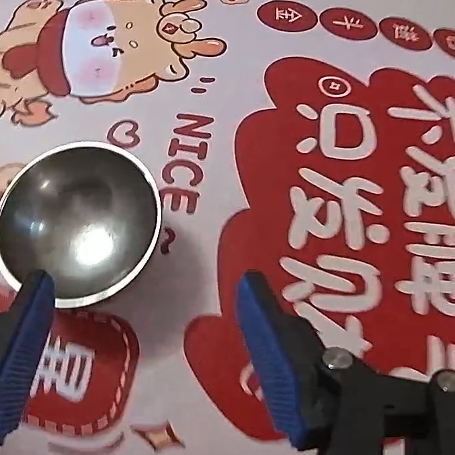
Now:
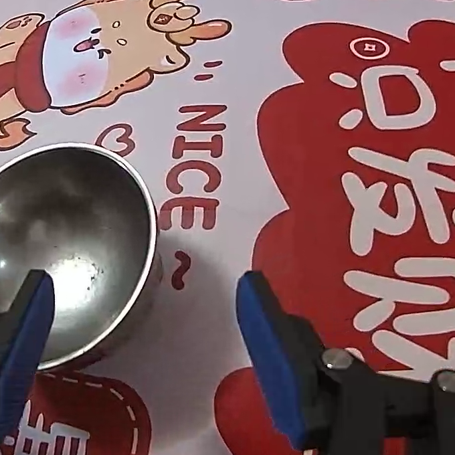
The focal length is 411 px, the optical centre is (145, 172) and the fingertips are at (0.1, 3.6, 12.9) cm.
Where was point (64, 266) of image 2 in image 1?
[88, 234]
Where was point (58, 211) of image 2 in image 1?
[87, 192]
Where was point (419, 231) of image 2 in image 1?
[340, 238]
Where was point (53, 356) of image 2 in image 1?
[75, 296]
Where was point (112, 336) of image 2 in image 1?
[119, 291]
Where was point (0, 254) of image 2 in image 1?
[40, 222]
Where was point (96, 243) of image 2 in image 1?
[113, 220]
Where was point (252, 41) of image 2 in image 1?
[241, 64]
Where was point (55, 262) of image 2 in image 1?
[81, 230]
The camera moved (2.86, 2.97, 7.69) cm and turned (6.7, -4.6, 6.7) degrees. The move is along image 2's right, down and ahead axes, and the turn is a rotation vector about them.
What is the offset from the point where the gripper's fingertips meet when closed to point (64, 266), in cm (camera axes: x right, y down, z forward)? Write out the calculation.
Match in image 1: (88, 234)
Lens distortion: small
With the camera's turn undone = (88, 234) rotated by (-6.7, 4.6, -6.7) degrees = (131, 288)
Parallax in x = 131 - 64 = 67 px
Pixels from centre = 131 - 145 = -14 px
Depth = (focal length * move right - pixels from centre * move ahead) / parallax = (411 * 2.86 - (-14) * 7.69) / 67 = (1175.46 - (-107.66)) / 67 = 1283.12 / 67 = 19.2 cm
Right of the camera: about -3.9 cm
Down from the camera: about 4.6 cm
From the fingertips = (right, down, depth) - fingertips = (-3.9, 4.6, 19.2) - (0.1, 3.6, 12.9) = (-4.0, 1.0, 6.3) cm
Between the fingers? no
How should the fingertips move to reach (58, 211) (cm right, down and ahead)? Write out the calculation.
Match in image 1: (87, 192)
Lens distortion: small
With the camera's turn undone = (87, 192) rotated by (-6.7, 4.6, -6.7) degrees = (125, 245)
Parallax in x = 125 - 58 = 67 px
Pixels from centre = 125 - 145 = -20 px
Depth = (focal length * move right - pixels from centre * move ahead) / parallax = (411 * 2.86 - (-20) * 7.69) / 67 = (1175.46 - (-153.8)) / 67 = 1329.26 / 67 = 19.8 cm
Right of the camera = (x - centre x) * depth / focal length = (58 - 145) * 19.8 / 411 = -4.2 cm
Down from the camera = (y - centre y) * depth / focal length = (211 - 172) * 19.8 / 411 = 1.9 cm
From the fingertips = (right, down, depth) - fingertips = (-4.2, 1.9, 19.8) - (0.1, 3.6, 12.9) = (-4.3, -1.7, 6.9) cm
Between the fingers? no
